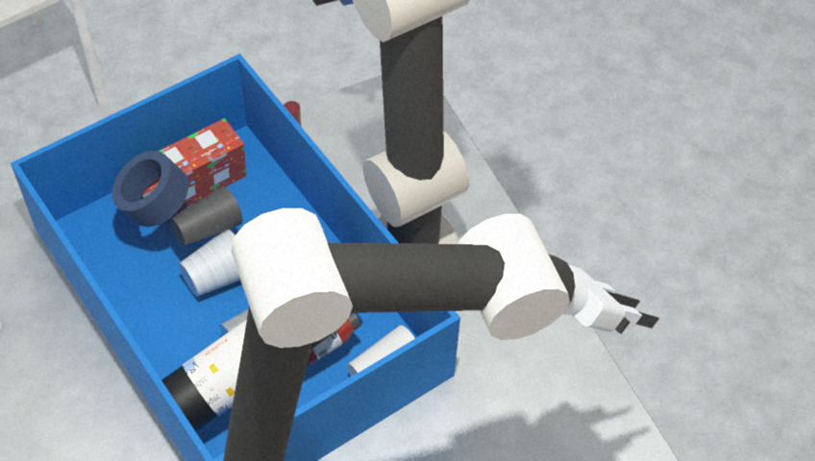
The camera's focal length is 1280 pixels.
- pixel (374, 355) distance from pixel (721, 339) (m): 1.38
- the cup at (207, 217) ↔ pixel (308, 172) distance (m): 0.19
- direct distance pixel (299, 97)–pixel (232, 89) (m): 1.30
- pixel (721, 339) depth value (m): 3.00
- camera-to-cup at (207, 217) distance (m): 1.93
